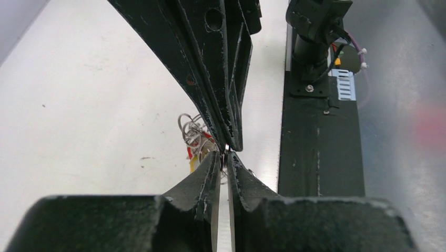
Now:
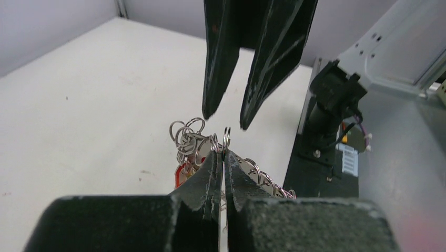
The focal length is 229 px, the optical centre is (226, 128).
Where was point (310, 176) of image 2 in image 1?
[306, 114]
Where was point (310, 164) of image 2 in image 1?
[304, 102]
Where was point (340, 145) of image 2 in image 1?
[333, 71]
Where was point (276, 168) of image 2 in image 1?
[271, 116]
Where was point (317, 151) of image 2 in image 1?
[309, 86]
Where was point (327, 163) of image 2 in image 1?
[322, 95]
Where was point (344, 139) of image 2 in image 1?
[337, 62]
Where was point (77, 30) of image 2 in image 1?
[19, 24]
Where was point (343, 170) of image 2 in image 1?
[340, 98]
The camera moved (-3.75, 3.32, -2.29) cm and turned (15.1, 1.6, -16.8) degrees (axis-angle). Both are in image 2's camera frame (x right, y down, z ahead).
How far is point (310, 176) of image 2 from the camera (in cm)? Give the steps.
In image 1: (306, 114)
Lens distortion: small
Without the rotation = (306, 114) rotated by (-15.1, -1.6, 16.8) degrees = (293, 198)
Disparity in y = 198 − 176 = 22 px
Pixels from centre = 198 − 128 = 70 px
Depth = (focal length × move down − pixels from centre × move ahead) ÷ disparity = (229 × 3.32 − 70 × (-2.29)) ÷ 22 = (760.28 − (-160.3)) ÷ 22 = 920.58 ÷ 22 = 41.8 cm
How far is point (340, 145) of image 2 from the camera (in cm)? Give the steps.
In image 1: (333, 71)
Lens distortion: small
Without the rotation = (333, 71) rotated by (-15.1, -1.6, 16.8) degrees = (327, 163)
Disparity in y = 163 − 145 = 18 px
Pixels from centre = 163 − 128 = 35 px
Depth = (focal length × move down − pixels from centre × move ahead) ÷ disparity = (229 × 3.32 − 35 × (-2.29)) ÷ 18 = (760.28 − (-80.15)) ÷ 18 = 840.43 ÷ 18 = 46.7 cm
